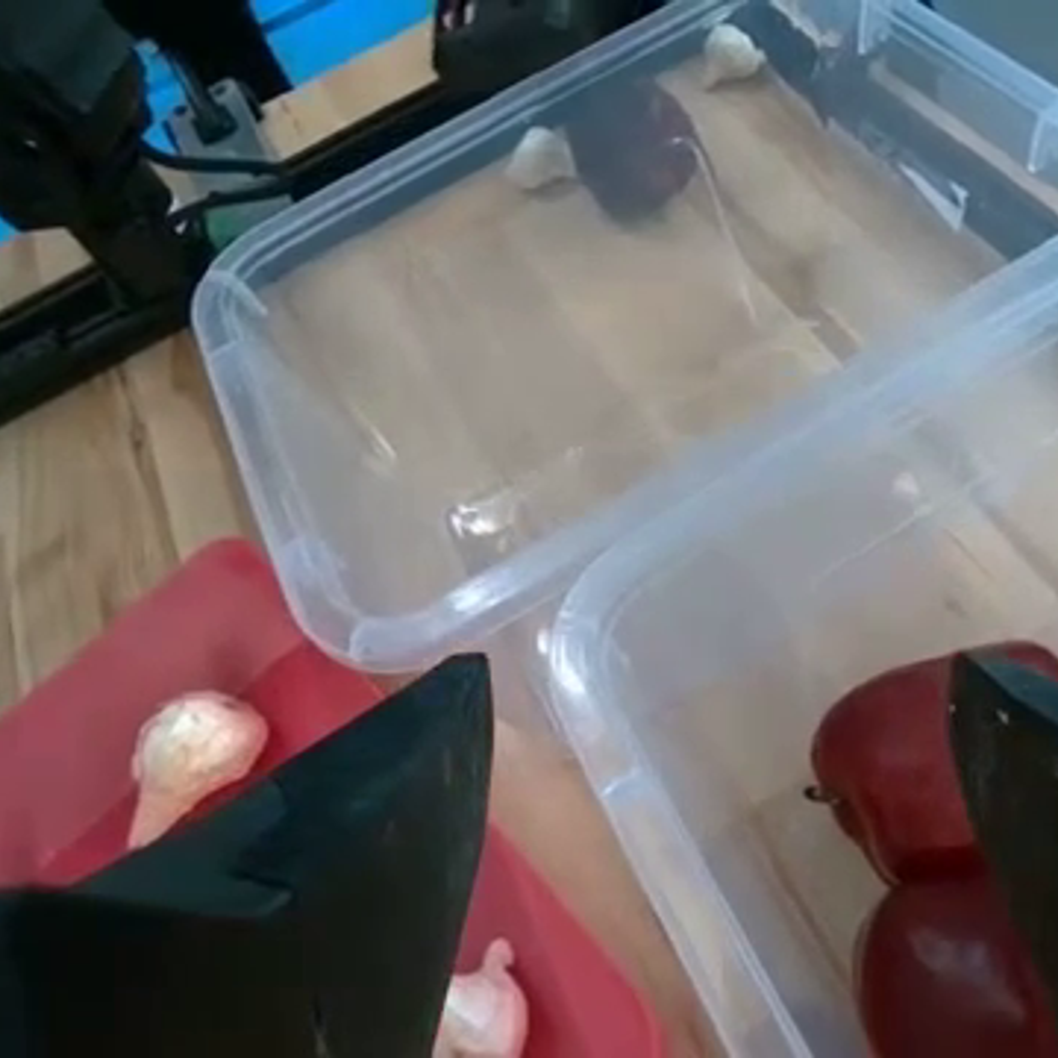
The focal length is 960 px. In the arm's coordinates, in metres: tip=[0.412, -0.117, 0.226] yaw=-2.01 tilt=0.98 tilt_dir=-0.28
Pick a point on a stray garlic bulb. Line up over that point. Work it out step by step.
Stray garlic bulb: at (204, 733)
Going straight down, the gripper lands at: (847, 975)
Gap right in the image ≈ -0.229 m
Gap up in the image ≈ 0.095 m
Image right, in the arm's axes = (cos(yaw), sin(yaw)) = (cos(-2.01), sin(-2.01)) = (-0.425, -0.905)
Image up, in the arm's axes = (-sin(yaw), cos(yaw)) = (0.905, -0.425)
Move = gap right × image right + gap up × image up = -0.229 × (-0.425, -0.905) + 0.095 × (0.905, -0.425) = (0.183, 0.167) m
New position = tip + move = (0.412, -0.117) + (0.183, 0.167) = (0.595, 0.050) m
Length of the move = √(0.183² + 0.167²) = 0.248 m
Already lined up (within 0.02 m)? 0.248 ≥ 0.02, so no
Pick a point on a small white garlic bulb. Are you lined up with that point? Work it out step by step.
Small white garlic bulb: at (545, 157)
Going straight down, the gripper lands at: (847, 975)
Gap right in the image ≈ -0.075 m
Gap up in the image ≈ 0.273 m
Image right, in the arm's axes = (cos(yaw), sin(yaw)) = (cos(-2.01), sin(-2.01)) = (-0.425, -0.905)
Image up, in the arm's axes = (-sin(yaw), cos(yaw)) = (0.905, -0.425)
Move = gap right × image right + gap up × image up = -0.075 × (-0.425, -0.905) + 0.273 × (0.905, -0.425) = (0.279, -0.048) m
New position = tip + move = (0.412, -0.117) + (0.279, -0.048) = (0.691, -0.165) m
Length of the move = √(0.279² + (-0.048)²) = 0.283 m
Lined up (within 0.02 m)? 0.283 ≥ 0.02, so no
